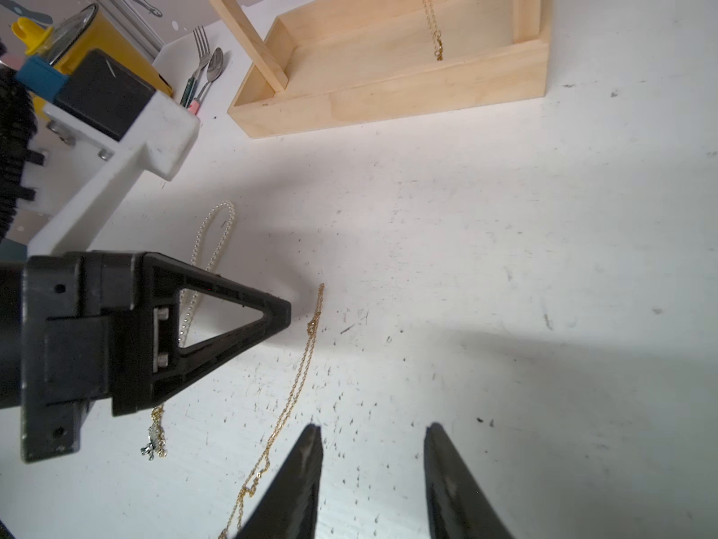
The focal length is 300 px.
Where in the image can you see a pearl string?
[218, 223]

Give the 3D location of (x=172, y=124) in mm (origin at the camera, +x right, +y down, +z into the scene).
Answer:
(-88, -64, 147)

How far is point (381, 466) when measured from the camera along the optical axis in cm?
16.9

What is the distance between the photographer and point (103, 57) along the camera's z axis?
5.26 inches

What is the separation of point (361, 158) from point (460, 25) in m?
0.154

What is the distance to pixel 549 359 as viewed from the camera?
6.02 inches

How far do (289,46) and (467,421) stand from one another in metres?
0.437

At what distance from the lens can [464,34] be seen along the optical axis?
27.3 cm

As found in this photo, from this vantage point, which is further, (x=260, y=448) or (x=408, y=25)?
(x=408, y=25)

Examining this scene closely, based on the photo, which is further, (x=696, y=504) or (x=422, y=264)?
(x=422, y=264)

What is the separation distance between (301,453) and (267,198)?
10.32 inches

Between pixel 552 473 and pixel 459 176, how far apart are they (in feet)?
0.568

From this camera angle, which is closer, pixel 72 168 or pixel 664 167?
pixel 72 168

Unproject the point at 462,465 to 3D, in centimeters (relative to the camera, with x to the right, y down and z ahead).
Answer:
(2.6, 4.5, 7.4)

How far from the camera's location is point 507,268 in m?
0.179

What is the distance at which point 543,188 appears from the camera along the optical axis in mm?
189

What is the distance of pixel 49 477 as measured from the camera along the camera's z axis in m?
0.282

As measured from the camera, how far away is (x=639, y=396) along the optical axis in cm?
13.3

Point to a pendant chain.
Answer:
[155,434]
